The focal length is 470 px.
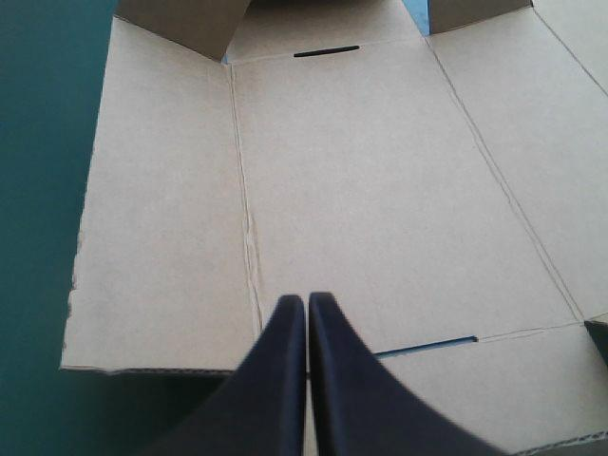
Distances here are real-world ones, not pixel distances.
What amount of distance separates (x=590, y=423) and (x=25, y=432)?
11.19 inches

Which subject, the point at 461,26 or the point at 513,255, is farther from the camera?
the point at 461,26

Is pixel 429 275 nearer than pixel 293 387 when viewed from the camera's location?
No

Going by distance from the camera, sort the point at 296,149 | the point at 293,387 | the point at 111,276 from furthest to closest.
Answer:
1. the point at 296,149
2. the point at 111,276
3. the point at 293,387

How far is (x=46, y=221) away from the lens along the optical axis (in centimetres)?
31.6

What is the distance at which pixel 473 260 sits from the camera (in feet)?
0.961

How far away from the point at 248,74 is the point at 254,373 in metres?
0.354

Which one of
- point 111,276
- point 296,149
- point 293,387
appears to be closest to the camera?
point 293,387

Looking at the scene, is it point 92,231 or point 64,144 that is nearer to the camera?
point 92,231

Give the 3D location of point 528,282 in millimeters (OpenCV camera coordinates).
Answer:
(136, 47, 283)

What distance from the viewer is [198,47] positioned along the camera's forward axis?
40.7 centimetres

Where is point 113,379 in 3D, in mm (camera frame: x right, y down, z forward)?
(-101, 95, 258)

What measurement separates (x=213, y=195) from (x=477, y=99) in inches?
8.78

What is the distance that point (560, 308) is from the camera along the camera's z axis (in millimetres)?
273

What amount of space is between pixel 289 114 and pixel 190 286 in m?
0.169

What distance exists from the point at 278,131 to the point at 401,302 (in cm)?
16.2

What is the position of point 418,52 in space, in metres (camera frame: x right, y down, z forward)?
(0.104, -0.134, 0.415)

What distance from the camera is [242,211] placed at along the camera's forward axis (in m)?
0.319

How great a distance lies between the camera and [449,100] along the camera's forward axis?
1.242ft

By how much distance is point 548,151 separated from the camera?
13.52 inches

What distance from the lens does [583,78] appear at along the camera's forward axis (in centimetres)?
38.6

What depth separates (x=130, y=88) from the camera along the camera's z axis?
0.334 meters

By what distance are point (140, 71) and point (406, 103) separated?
20.6 centimetres
